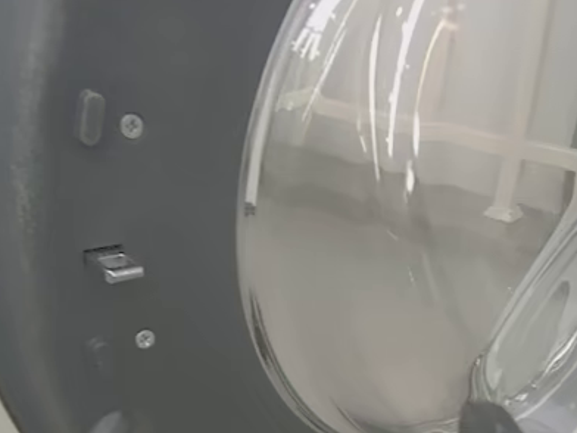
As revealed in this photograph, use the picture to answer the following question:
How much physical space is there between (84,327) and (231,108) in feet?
0.302

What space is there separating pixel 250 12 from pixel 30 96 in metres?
0.079

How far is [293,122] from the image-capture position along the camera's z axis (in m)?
0.269

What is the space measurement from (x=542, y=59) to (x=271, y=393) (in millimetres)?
181

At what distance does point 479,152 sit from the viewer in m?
0.294

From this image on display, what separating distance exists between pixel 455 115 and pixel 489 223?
0.169ft

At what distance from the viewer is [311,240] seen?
0.930 ft

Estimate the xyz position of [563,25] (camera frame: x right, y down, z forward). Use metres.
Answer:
(0.115, -0.078, 0.306)

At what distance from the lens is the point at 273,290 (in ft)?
0.951

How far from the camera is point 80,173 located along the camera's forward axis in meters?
0.237

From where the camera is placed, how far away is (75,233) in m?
0.241

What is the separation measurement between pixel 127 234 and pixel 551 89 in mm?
185

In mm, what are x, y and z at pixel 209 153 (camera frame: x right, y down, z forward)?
(-27, -21, 262)

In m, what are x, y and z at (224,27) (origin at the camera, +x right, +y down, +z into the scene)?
(-0.020, -0.061, 0.254)

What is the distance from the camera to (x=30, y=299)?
0.236m

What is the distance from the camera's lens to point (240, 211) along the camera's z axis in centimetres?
27.5

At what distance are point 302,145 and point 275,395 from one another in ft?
0.370

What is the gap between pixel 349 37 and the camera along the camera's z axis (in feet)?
0.874

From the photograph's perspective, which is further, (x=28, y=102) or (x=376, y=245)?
(x=376, y=245)

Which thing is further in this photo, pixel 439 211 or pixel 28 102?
pixel 439 211
